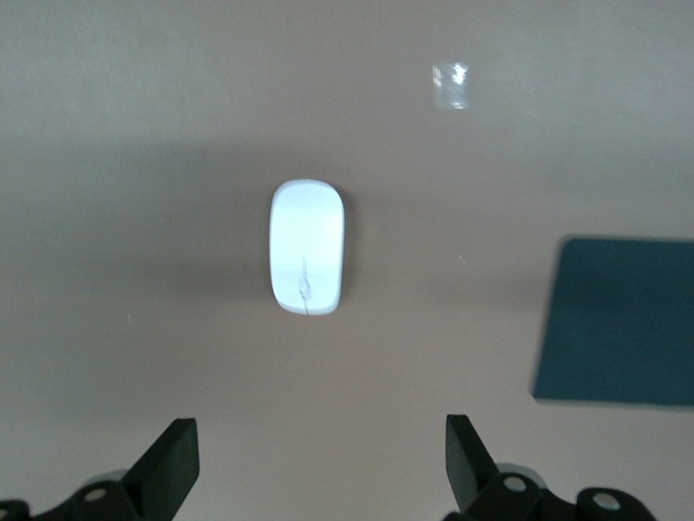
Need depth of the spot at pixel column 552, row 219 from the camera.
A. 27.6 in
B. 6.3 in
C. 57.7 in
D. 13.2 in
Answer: D.
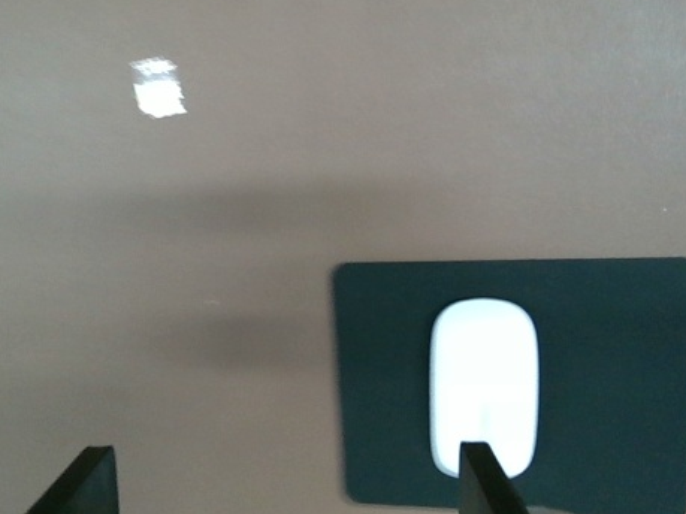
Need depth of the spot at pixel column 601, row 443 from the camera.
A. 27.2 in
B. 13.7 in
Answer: B.
